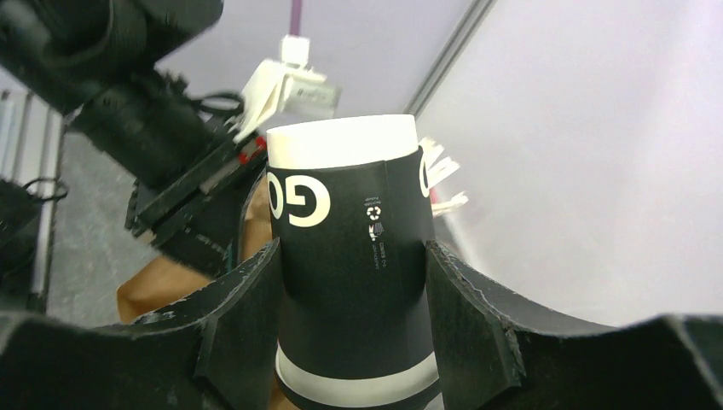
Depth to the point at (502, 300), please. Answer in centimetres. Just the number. 8.5
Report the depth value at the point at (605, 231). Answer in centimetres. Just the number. 57.4
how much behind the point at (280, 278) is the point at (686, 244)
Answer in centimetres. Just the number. 36.4
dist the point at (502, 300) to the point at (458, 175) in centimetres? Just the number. 78.5
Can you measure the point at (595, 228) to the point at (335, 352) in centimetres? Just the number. 60.0
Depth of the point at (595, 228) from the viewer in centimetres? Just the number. 58.7
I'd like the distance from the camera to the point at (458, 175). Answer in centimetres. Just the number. 84.0
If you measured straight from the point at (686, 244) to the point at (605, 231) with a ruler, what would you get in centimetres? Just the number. 10.0
